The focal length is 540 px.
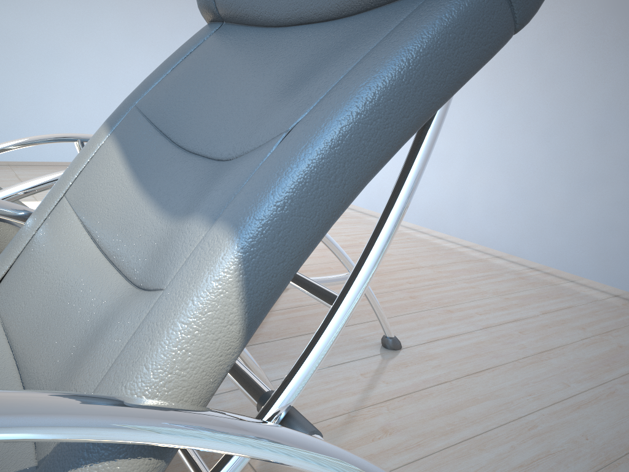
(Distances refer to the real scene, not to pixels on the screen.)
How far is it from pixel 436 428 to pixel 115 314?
3.75 ft

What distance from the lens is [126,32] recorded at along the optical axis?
5747 mm

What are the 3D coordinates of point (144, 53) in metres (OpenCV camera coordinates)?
(-1.84, -1.98, 5.90)

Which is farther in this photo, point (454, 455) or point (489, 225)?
point (489, 225)

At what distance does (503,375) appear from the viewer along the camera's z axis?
185 centimetres

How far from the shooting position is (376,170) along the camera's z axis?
1.73 feet

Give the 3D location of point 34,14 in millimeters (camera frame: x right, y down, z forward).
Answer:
(-2700, -2132, 5245)

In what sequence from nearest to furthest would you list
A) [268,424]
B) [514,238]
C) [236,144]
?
[268,424], [236,144], [514,238]

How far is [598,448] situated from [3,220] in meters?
1.61

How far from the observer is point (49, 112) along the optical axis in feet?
18.1

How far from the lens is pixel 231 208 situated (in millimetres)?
514

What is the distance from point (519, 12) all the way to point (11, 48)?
5.81 m

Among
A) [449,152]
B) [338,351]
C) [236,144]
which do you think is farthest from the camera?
[449,152]

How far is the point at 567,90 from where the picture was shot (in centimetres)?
298

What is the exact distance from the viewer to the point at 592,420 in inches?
63.6

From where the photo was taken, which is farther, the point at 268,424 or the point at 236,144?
the point at 236,144

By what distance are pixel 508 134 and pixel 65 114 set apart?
4.44 m

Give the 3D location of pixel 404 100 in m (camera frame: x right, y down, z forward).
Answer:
(0.09, -0.13, 0.52)

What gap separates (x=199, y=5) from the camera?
1062 mm

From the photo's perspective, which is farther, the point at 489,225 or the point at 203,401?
the point at 489,225

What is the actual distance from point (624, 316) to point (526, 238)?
82 centimetres

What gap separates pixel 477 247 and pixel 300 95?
10.4 feet

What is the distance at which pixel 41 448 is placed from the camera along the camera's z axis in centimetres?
54
